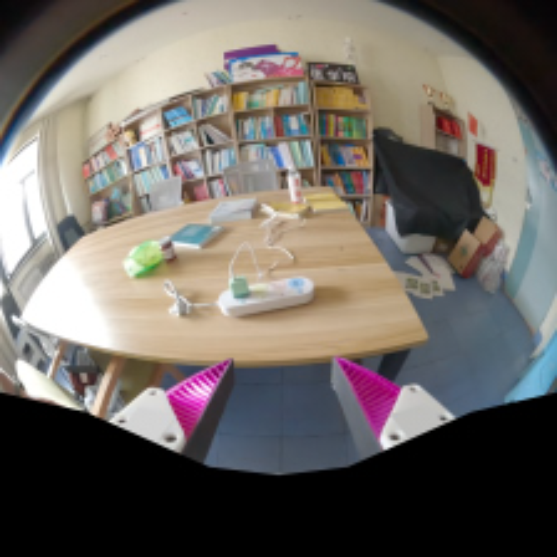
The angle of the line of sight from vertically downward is 52°.
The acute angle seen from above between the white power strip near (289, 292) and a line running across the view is 8°.
